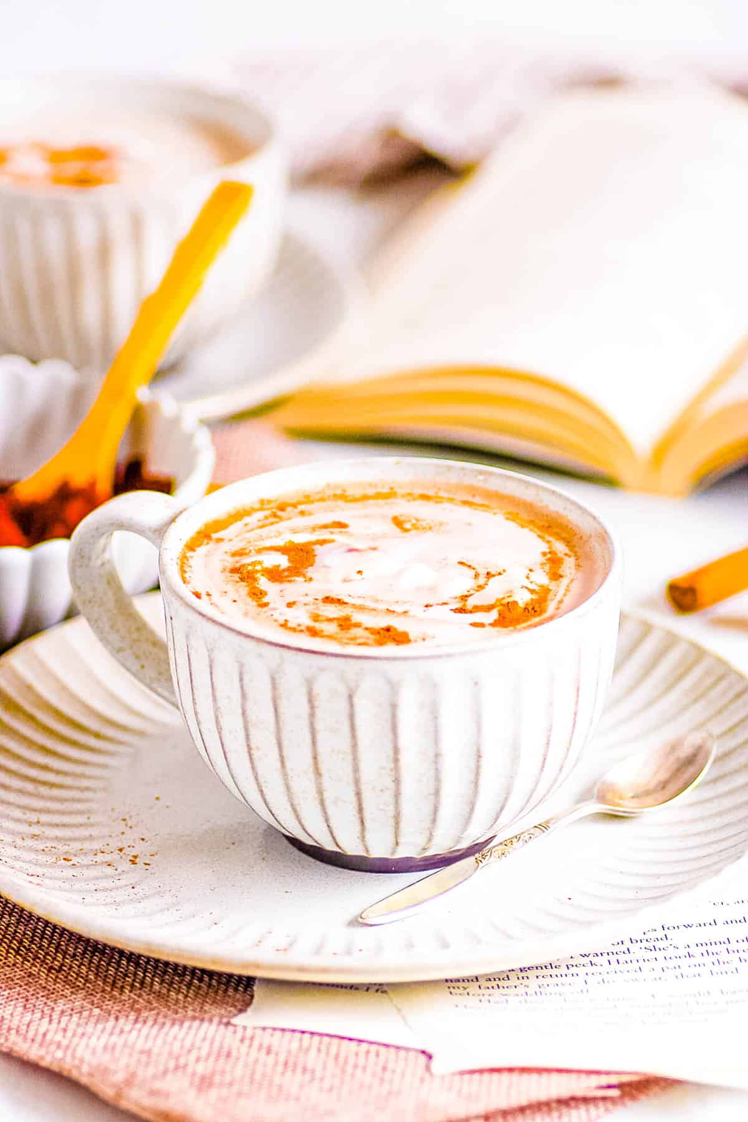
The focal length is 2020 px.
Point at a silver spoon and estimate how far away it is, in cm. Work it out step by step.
Location: (608, 796)
Edges: (363, 921), (712, 746)
Size in the image = sqrt((712 - 363)^2 + (921 - 746)^2) = 390 px
True size: about 8.3 cm
Distance = focal length * true size / size in the image = 2020 * 8.3 / 390 = 43.0 cm
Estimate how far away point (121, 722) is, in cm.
46.5
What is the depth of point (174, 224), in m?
0.612
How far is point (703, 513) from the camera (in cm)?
59.9
